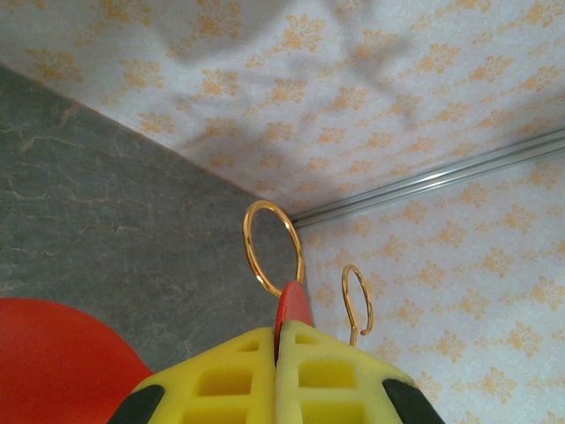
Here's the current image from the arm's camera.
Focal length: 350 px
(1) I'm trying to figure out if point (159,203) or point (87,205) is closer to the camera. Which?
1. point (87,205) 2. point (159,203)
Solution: 1
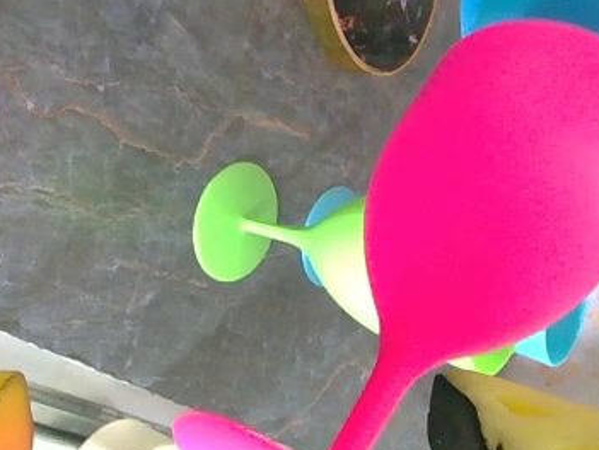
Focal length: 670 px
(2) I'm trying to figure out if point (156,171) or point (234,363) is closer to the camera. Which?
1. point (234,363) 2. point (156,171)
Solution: 2
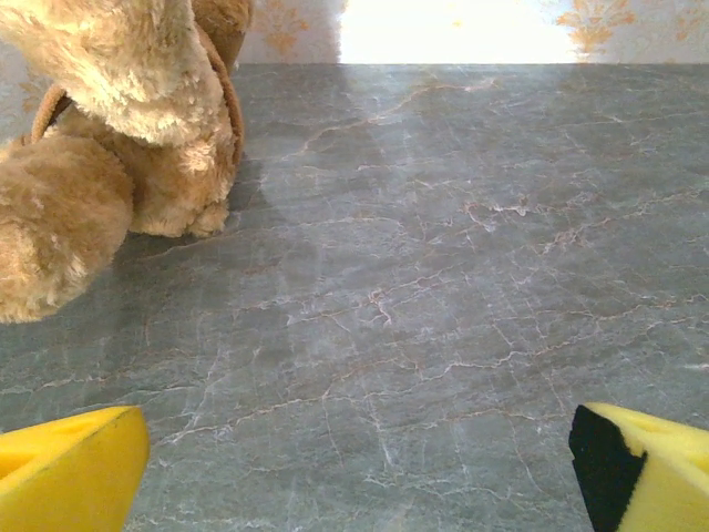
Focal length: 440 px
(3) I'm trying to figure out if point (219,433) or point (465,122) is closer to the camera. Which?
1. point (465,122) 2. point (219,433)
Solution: 2
